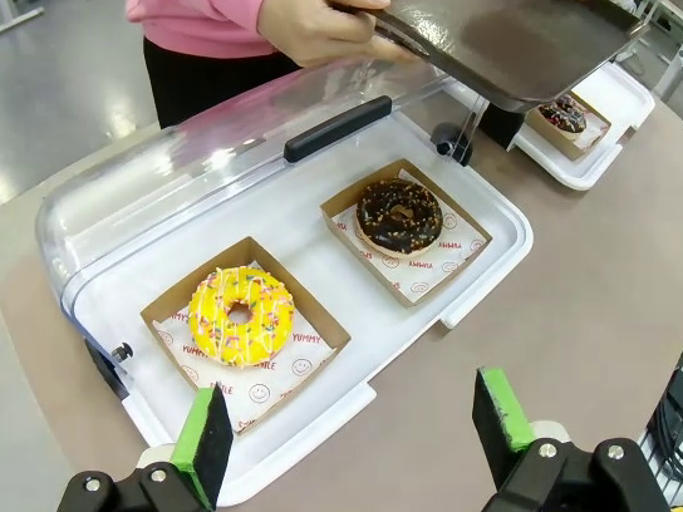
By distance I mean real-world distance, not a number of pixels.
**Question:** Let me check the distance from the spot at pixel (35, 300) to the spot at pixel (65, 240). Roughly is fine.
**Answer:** 22 cm.

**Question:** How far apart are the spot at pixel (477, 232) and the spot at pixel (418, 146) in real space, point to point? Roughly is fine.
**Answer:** 14 cm.

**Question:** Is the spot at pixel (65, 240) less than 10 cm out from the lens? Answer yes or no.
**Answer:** No.

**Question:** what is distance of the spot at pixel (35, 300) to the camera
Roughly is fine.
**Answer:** 41 cm.

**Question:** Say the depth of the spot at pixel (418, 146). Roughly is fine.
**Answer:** 56 cm.

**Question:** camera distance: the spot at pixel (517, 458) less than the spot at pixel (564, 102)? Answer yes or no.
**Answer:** Yes.

